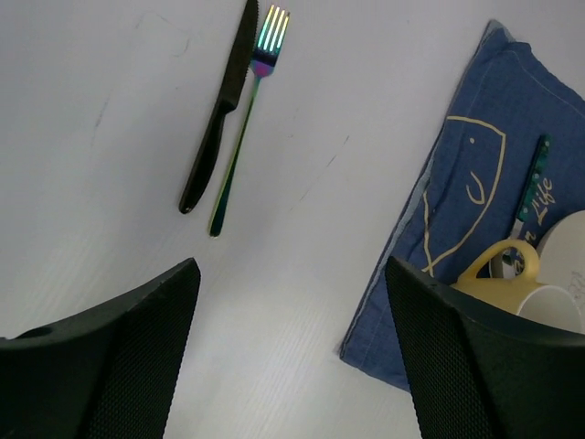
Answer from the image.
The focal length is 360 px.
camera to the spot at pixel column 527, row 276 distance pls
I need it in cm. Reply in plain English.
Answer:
Roughly 29.6 cm.
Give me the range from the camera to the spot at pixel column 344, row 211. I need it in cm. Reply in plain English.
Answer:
About 34.7 cm from the camera.
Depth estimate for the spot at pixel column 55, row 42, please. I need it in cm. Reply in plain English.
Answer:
Somewhere near 27.7 cm.
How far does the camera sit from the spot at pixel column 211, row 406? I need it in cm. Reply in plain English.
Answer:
Somewhere near 30.2 cm.
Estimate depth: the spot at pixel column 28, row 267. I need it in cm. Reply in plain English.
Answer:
It's about 26.6 cm away.
